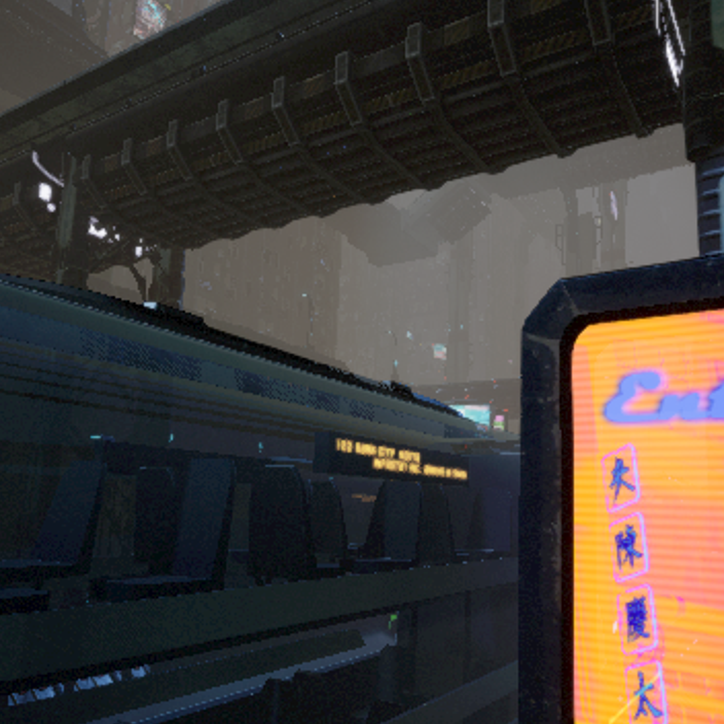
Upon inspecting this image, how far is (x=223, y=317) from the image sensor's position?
52.0 meters

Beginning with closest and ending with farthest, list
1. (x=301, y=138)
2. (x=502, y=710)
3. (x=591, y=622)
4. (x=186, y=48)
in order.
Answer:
(x=591, y=622) < (x=502, y=710) < (x=301, y=138) < (x=186, y=48)

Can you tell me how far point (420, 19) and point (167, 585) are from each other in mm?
9475

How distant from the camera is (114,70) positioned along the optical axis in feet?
43.9

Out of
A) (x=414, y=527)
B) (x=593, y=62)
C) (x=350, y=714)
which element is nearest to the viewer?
(x=414, y=527)

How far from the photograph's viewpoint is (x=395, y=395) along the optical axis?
6.29 meters

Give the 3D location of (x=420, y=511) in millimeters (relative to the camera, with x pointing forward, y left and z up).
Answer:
(5413, -508, -1257)

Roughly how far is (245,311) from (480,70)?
145ft

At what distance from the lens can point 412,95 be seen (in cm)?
1042

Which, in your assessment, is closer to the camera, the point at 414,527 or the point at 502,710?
the point at 414,527

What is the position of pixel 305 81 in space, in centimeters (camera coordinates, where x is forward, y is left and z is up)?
(1144, 88, 465)

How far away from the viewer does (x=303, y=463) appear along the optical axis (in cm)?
1525

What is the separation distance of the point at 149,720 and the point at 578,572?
471cm

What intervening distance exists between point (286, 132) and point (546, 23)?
465 centimetres

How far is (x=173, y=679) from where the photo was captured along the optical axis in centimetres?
562

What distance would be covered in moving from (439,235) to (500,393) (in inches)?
783

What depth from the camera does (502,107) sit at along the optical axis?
33.9ft

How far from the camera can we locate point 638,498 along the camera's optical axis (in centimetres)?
1050

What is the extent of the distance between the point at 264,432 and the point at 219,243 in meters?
18.1

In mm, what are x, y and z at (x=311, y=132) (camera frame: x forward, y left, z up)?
(11610, 793, 3868)

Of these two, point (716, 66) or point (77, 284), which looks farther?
point (77, 284)

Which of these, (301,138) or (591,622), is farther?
(301,138)

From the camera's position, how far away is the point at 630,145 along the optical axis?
4432 cm
